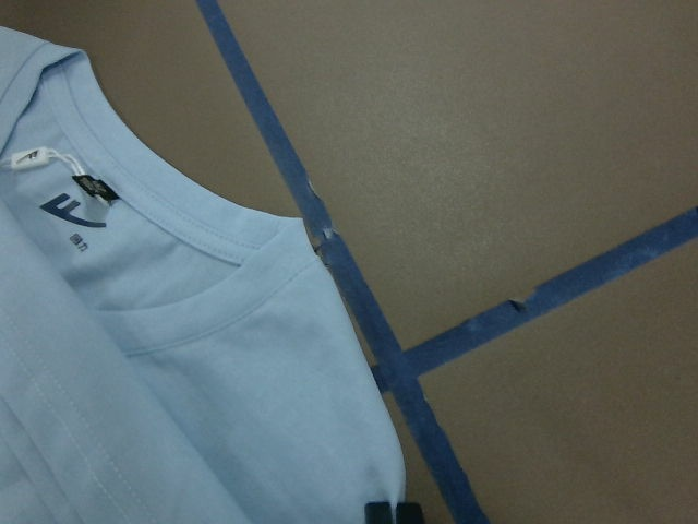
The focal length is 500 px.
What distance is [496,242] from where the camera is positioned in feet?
0.627

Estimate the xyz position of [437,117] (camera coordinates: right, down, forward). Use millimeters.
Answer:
(38, -62, 218)

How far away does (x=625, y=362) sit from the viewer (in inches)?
6.59

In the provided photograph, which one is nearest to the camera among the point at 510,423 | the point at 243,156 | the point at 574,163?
the point at 510,423

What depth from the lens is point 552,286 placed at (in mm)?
182

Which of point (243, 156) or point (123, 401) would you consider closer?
point (123, 401)

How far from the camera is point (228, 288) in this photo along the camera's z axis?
0.647 ft

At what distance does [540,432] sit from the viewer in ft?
0.533

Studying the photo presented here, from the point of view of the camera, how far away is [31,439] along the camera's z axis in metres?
0.177

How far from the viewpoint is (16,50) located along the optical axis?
0.886 ft

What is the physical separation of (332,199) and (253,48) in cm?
9.8

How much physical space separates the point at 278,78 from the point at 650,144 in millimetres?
164

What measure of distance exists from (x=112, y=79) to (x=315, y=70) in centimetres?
10.5

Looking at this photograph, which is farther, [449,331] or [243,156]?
[243,156]

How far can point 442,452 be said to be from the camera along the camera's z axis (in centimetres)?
16.4

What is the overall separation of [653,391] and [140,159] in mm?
224

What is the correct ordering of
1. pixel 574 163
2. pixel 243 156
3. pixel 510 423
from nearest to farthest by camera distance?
1. pixel 510 423
2. pixel 574 163
3. pixel 243 156

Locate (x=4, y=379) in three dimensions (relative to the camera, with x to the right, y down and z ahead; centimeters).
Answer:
(-12.7, 4.4, 18.5)

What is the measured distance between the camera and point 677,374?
0.164 meters

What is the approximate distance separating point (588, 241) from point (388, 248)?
74 mm

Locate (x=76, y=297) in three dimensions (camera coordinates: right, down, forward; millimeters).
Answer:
(-108, 15, 200)

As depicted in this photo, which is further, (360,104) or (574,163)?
(360,104)

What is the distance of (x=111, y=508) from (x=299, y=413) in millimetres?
66
